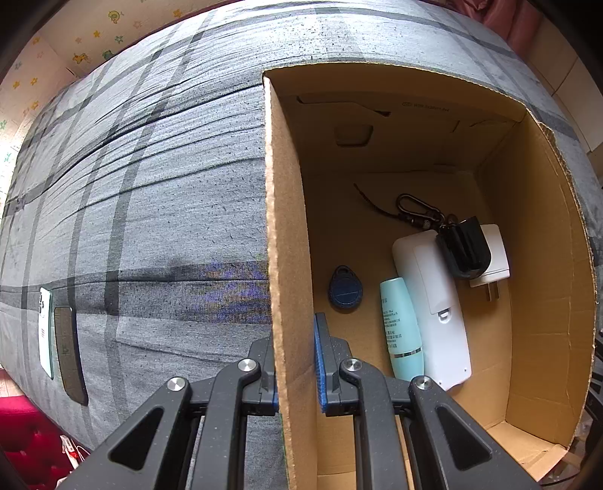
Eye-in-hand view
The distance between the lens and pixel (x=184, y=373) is 7.2 inches.
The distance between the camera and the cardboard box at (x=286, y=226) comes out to 3.5 inches.
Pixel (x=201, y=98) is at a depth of 10.4 inches.
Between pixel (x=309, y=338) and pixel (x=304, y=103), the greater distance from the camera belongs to pixel (x=304, y=103).
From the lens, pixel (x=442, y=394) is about 2.2 inches away.
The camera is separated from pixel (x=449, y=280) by 6.0 inches.
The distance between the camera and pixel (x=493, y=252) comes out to 5.8 inches.
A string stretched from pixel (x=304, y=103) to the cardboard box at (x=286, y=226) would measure 3.7 inches.
